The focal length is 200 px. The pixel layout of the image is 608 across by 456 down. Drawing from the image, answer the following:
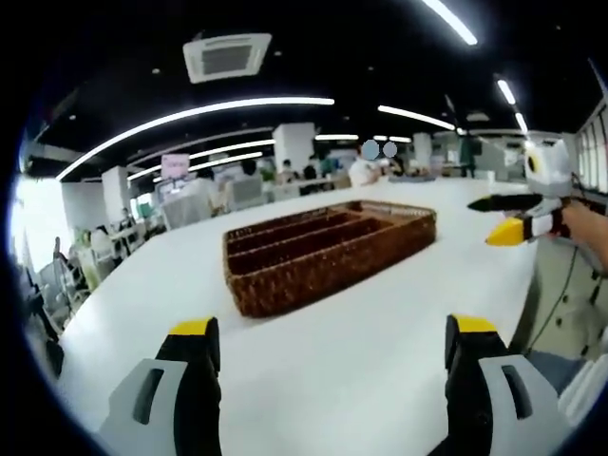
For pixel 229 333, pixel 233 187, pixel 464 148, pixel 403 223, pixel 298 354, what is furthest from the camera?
pixel 233 187

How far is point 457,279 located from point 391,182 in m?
1.304

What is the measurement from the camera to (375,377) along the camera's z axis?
114 mm

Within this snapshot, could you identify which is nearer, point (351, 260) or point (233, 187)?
point (351, 260)

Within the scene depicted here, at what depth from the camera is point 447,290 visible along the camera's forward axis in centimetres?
19.0

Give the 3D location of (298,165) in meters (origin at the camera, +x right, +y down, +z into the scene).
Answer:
(-0.517, -1.466, 4.135)

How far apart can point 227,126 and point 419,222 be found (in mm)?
4988

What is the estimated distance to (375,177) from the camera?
170.4 centimetres

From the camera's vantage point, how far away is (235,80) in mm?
2246

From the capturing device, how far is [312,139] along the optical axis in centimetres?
416.9

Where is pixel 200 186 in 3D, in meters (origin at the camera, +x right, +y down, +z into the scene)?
(-1.351, -0.525, 1.891)

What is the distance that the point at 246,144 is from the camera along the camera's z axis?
451.7 cm

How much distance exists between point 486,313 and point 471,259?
12.3cm

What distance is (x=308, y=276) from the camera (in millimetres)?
220

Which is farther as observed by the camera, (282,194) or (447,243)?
(282,194)

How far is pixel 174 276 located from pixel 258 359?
30.4 centimetres

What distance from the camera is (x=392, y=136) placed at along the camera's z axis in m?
4.470

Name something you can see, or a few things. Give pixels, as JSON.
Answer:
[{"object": "brown woven wicker tray", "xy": [328, 249]}]
